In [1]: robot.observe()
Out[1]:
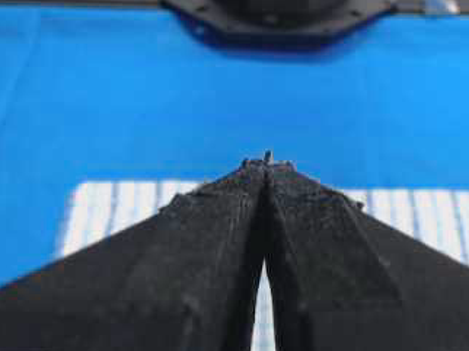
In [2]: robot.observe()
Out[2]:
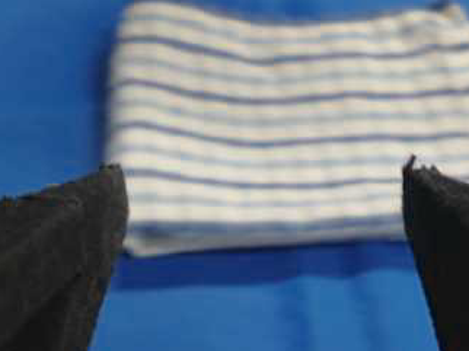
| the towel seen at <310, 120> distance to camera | 42.1 cm. |
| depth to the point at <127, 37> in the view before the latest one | 73.8 cm. |
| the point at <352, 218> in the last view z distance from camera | 38.1 cm. |
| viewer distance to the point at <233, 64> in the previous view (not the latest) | 70.4 cm. |
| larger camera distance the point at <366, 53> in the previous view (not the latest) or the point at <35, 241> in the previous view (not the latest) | The point at <366, 53> in the previous view (not the latest). |
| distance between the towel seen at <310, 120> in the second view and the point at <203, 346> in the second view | 12.3 cm. |
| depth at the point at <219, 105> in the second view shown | 42.6 cm. |
